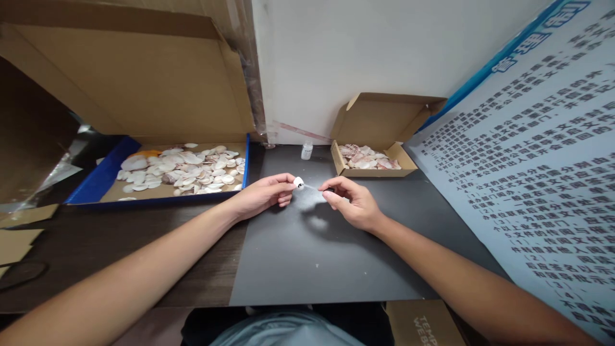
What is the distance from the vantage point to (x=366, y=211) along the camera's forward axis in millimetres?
210

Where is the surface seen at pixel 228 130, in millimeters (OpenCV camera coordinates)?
(-178, -128, 361)

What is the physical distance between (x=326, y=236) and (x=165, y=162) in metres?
0.374

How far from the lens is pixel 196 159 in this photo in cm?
32.7

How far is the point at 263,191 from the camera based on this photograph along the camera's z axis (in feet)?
0.748

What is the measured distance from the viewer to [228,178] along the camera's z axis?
31.3cm

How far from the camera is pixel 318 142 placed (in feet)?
1.330

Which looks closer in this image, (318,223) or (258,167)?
(318,223)

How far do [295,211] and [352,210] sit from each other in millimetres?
118

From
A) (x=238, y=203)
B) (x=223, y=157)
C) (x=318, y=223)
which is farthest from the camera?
(x=223, y=157)

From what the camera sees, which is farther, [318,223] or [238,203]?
[318,223]

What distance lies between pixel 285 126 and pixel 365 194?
0.258m

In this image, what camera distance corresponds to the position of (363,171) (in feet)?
1.168

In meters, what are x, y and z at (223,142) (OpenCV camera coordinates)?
(-0.203, -0.097, 0.383)

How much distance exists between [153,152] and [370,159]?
0.512 meters

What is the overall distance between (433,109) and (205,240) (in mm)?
497

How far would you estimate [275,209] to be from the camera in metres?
0.285

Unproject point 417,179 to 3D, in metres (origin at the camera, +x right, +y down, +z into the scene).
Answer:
(0.286, 0.027, 0.379)

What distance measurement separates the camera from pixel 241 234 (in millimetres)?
251

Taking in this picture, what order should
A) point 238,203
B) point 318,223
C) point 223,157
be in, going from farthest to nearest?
point 223,157 → point 318,223 → point 238,203

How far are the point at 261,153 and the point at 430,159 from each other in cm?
42.4

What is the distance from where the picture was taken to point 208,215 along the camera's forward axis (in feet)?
0.694
